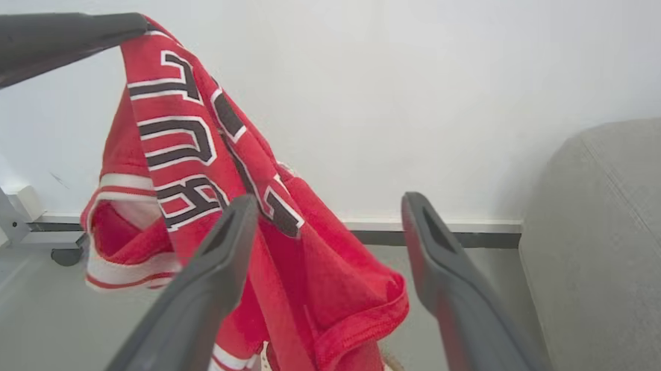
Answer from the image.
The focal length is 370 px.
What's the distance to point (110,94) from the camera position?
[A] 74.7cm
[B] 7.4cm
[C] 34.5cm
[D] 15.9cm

A

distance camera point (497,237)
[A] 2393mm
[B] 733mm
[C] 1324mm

B

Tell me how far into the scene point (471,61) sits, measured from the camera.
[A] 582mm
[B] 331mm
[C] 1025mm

A

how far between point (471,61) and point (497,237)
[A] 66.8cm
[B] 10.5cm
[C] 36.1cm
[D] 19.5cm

C

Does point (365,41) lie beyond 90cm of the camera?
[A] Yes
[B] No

B

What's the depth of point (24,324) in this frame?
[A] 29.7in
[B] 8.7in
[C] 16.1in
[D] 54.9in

A

